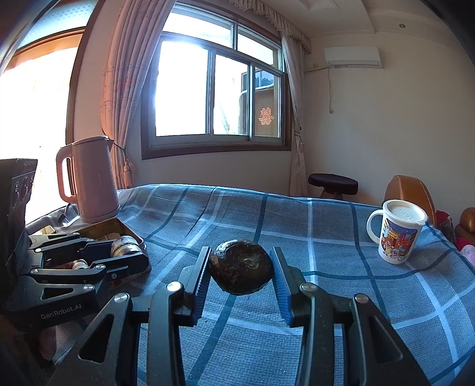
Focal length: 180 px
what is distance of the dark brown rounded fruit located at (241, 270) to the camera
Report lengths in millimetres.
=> 99
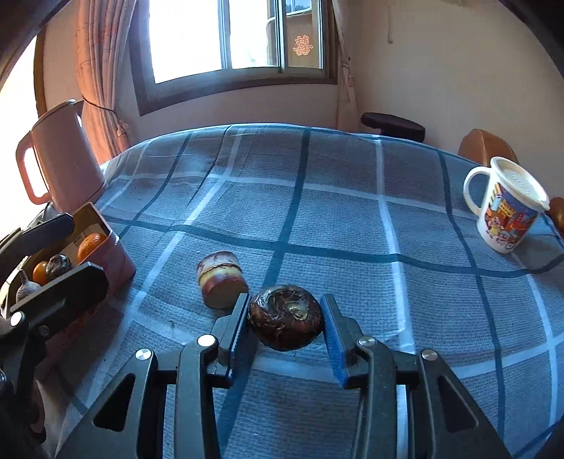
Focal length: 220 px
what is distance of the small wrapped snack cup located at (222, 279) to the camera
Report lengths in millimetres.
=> 137
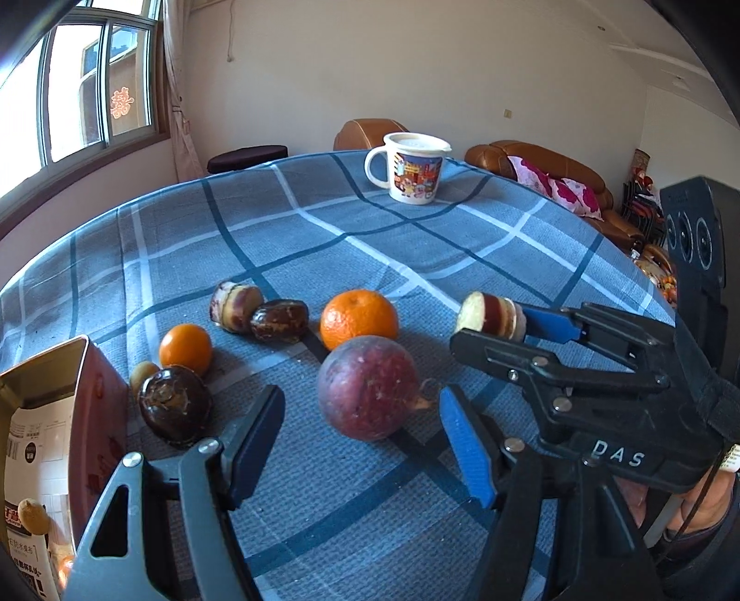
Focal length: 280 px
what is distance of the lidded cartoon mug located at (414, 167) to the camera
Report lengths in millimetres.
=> 353
